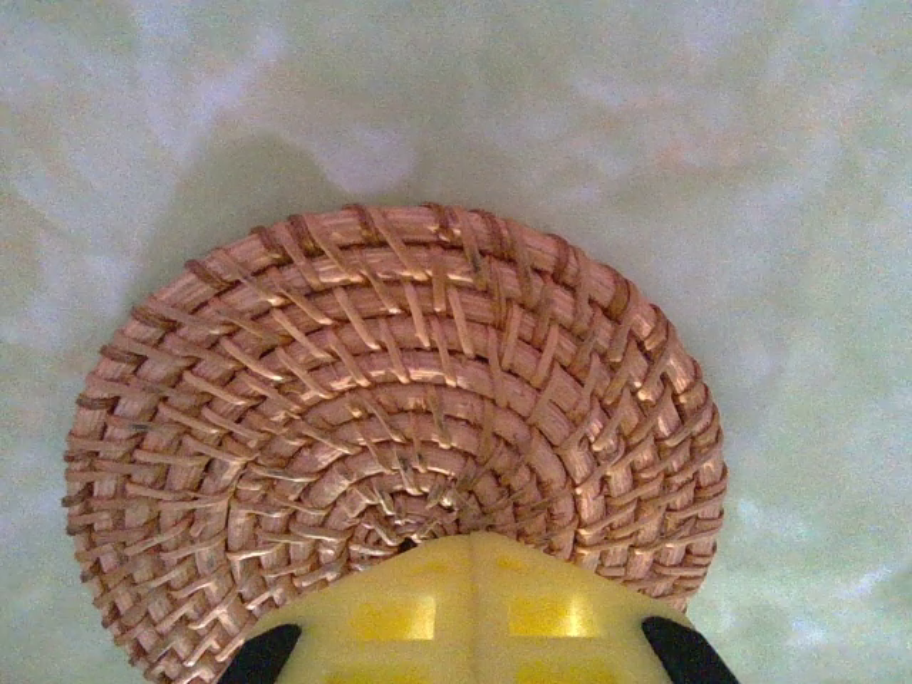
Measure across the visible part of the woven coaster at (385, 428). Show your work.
True size ≈ 9.7 cm
Edge pixels: (66, 478), (702, 379)
Apparent size = √((702 − 66)² + (478 − 379)²) = 644 px
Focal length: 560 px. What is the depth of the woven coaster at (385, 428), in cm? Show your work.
Distance from the camera = focal length × true size ÷ apparent size = 560 × 9.7 ÷ 644 = 8.4 cm
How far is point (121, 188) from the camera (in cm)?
7.4
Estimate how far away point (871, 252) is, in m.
0.09
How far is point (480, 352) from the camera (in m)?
0.08
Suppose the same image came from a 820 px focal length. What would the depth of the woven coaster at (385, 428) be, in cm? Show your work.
Distance from the camera = focal length × true size ÷ apparent size = 820 × 9.7 ÷ 644 = 12.4 cm
